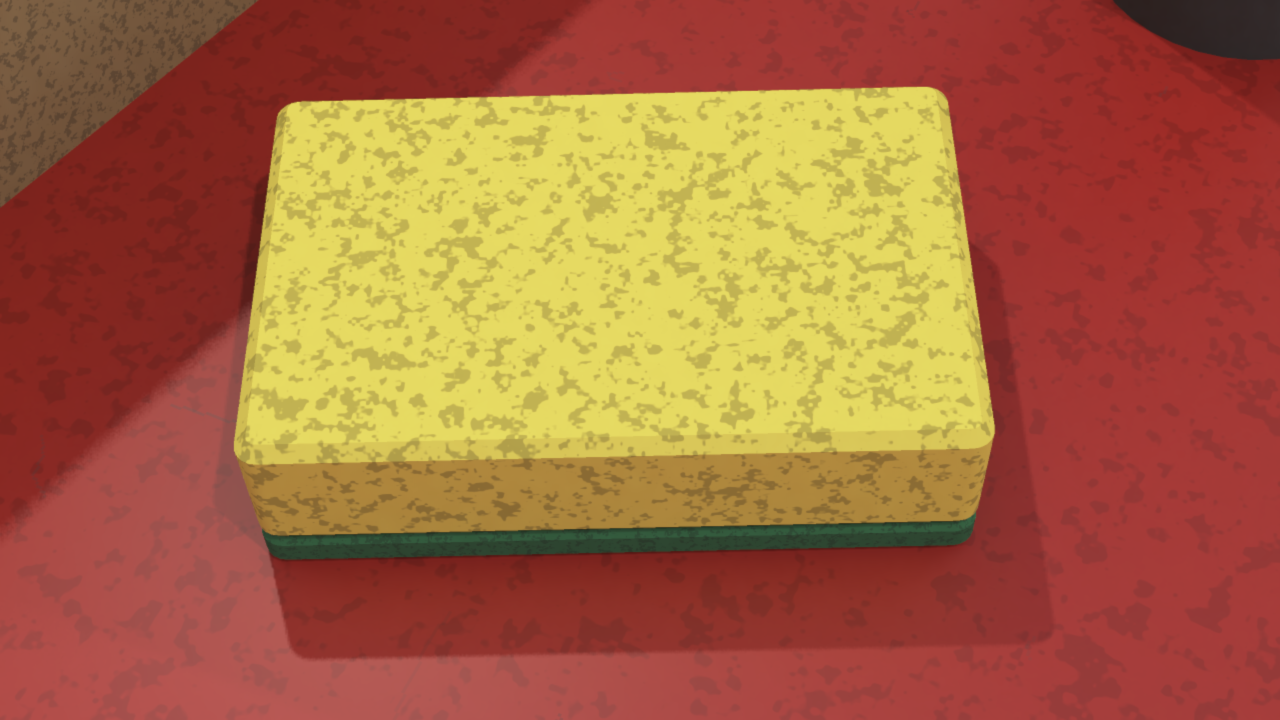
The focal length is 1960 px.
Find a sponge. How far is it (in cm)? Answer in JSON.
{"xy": [614, 326], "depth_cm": 28.3}
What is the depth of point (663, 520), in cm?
28.6
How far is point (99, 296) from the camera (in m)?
0.326
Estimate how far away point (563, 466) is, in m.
0.274
